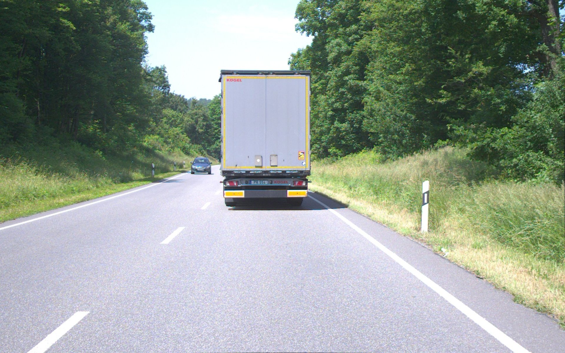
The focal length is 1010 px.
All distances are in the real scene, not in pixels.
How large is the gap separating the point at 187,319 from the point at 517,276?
4.68m

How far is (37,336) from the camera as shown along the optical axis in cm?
856

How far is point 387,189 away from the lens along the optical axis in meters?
37.5

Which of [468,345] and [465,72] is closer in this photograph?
[468,345]

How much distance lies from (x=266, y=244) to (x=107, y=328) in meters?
8.88

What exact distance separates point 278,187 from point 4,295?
1997cm

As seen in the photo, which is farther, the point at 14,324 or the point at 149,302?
the point at 149,302

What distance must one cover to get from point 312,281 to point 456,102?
133 ft

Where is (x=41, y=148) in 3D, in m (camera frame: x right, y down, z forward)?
(-14.74, -1.50, 62.08)

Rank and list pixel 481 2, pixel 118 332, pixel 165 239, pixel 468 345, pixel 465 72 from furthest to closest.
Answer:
pixel 465 72 > pixel 481 2 > pixel 165 239 > pixel 118 332 > pixel 468 345

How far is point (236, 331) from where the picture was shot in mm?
8857

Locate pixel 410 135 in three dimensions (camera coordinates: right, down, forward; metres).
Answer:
(6.80, -1.96, 52.61)

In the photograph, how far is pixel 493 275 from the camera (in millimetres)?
12567

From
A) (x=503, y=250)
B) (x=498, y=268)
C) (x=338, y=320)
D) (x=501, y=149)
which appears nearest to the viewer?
(x=338, y=320)

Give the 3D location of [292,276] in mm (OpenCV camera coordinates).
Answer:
(147, 1326, 12976)

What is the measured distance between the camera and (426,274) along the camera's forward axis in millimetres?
13118

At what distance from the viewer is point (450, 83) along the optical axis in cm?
5314

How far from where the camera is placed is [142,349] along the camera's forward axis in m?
7.99

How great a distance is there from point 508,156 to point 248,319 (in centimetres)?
2098

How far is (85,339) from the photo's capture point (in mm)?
8476

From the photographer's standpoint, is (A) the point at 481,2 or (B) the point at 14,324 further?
(A) the point at 481,2

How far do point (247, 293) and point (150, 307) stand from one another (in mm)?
1479

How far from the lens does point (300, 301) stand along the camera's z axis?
10665 millimetres
